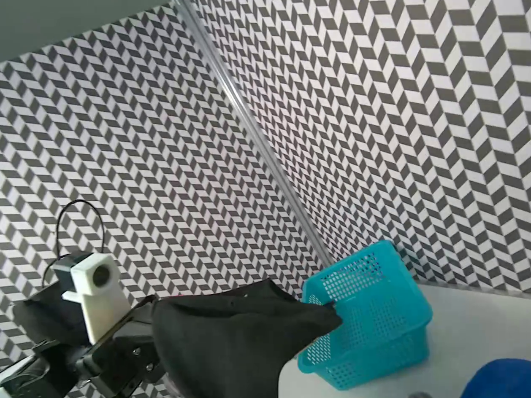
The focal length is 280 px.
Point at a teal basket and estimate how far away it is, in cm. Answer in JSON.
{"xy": [377, 343], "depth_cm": 51.0}
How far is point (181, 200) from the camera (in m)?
0.816
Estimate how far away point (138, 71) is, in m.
0.754
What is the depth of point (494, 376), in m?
0.330
